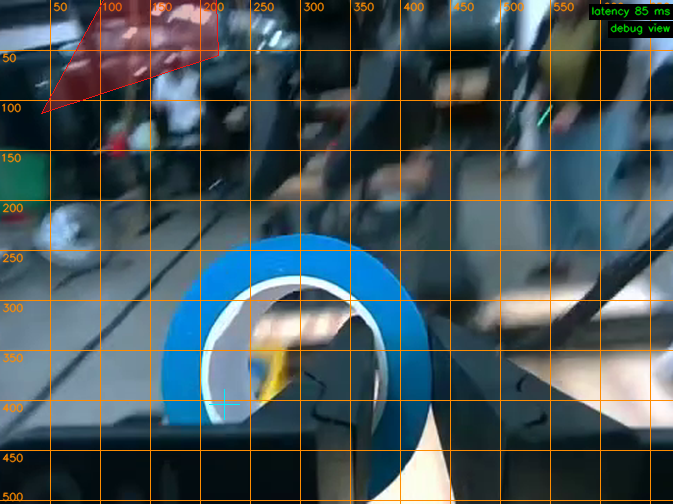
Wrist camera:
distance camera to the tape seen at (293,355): 2 ft.
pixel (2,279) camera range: 12 ft.
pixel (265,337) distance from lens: 3 ft.
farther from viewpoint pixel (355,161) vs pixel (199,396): Pixel (355,161).
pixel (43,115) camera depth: 15 ft.
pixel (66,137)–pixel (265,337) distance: 15 ft.
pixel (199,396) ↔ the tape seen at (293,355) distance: 2 ft.
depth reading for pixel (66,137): 15 ft.
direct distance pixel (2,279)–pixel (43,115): 5 ft.
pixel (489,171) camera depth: 14 ft.
